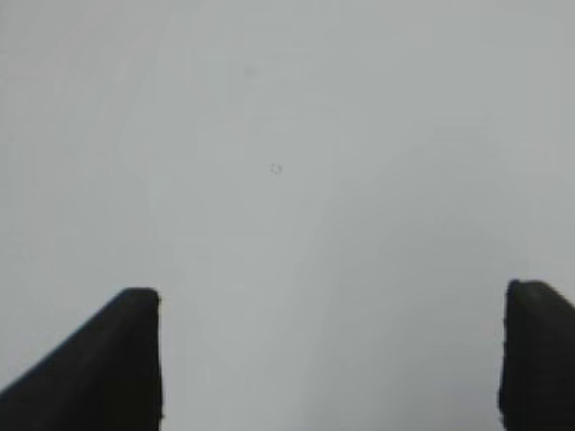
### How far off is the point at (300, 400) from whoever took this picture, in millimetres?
Roughly 349 mm from the viewpoint.

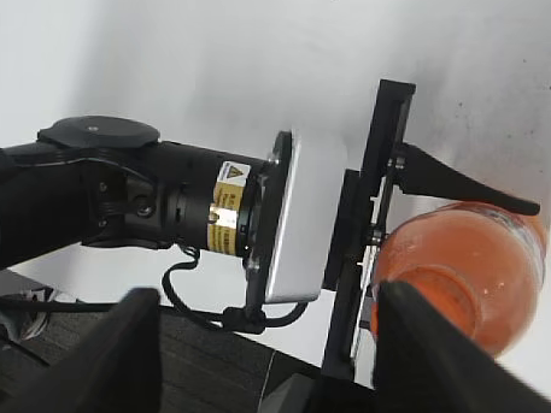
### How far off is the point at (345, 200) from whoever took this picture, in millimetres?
Roughly 302 mm from the viewpoint.

